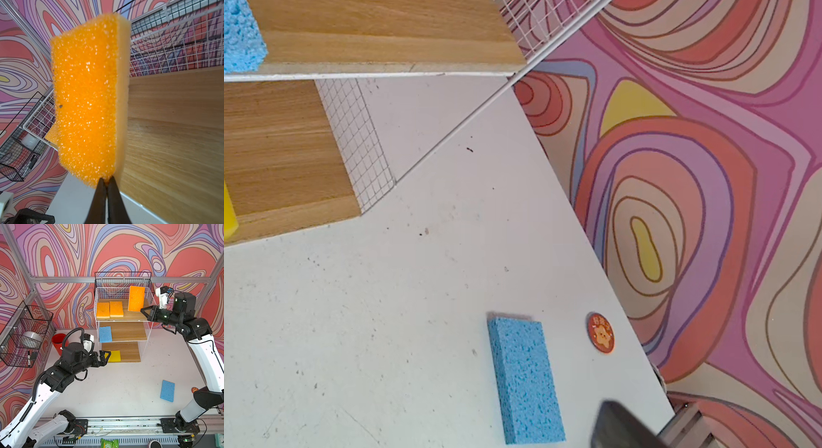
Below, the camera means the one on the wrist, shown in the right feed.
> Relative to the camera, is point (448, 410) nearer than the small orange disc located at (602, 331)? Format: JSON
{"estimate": true}
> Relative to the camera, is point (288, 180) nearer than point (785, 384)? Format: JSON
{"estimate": true}
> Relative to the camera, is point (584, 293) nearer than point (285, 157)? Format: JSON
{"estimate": false}
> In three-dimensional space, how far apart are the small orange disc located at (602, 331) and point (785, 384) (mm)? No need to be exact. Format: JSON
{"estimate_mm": 228}
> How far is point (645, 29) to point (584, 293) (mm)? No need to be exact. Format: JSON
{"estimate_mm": 377}
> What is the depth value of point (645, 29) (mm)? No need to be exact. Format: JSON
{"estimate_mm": 776}
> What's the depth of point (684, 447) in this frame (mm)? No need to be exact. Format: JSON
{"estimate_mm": 783}
